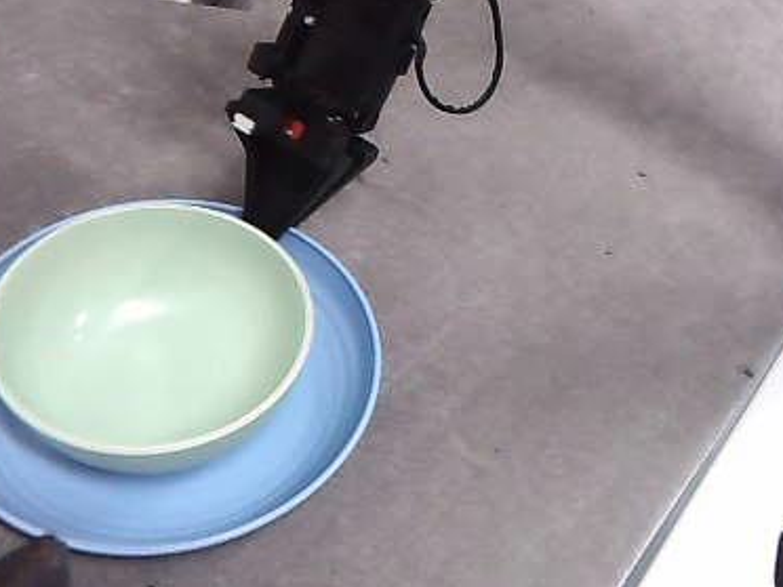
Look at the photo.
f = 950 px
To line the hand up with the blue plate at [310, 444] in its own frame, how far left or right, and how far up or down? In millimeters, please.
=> 55 millimetres left, 136 millimetres down
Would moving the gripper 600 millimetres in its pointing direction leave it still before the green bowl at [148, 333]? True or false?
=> False
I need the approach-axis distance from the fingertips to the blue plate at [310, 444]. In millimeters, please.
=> 291 millimetres
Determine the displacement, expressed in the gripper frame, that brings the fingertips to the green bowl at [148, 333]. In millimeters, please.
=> 141 millimetres left, 101 millimetres down, 346 millimetres forward
